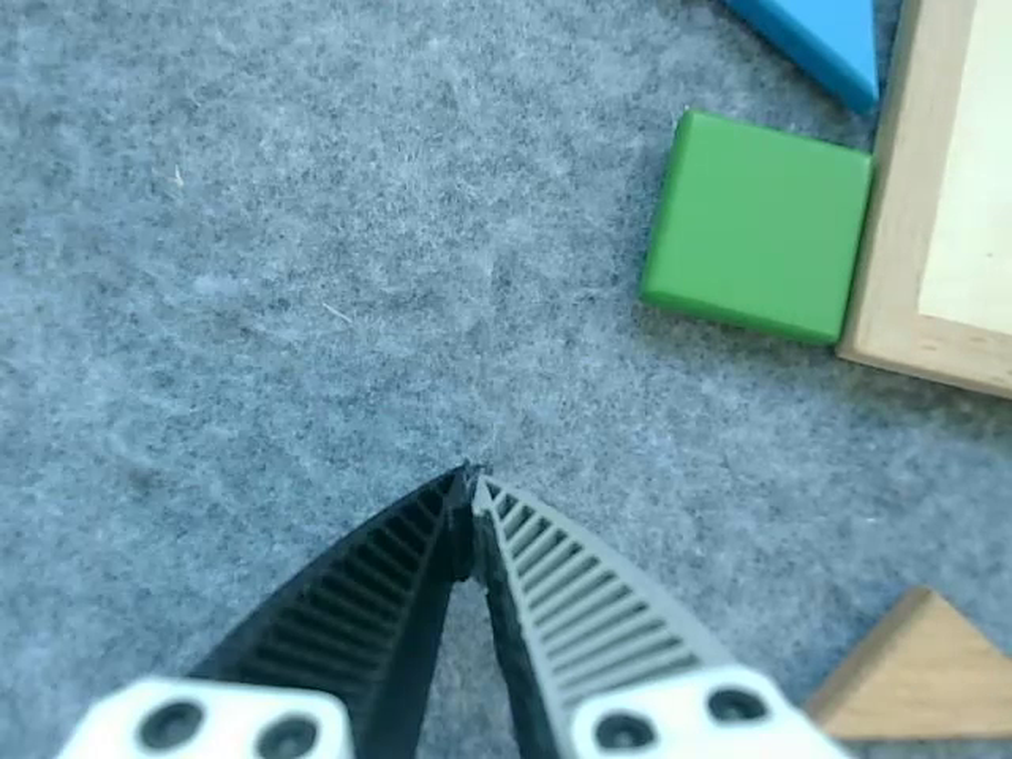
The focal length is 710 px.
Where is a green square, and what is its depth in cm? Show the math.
Pixel: (756, 226)
Endpoints: (658, 204), (856, 251)
Span in the image = sqrt((856 - 658)^2 + (251 - 204)^2) = 204 px
Physical span ≈ 3.6 cm
Distance = focal length * physical span / span in the image = 710 * 3.6 / 204 = 12.5 cm
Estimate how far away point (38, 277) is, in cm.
13.6
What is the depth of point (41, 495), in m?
0.13
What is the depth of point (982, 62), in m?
0.13
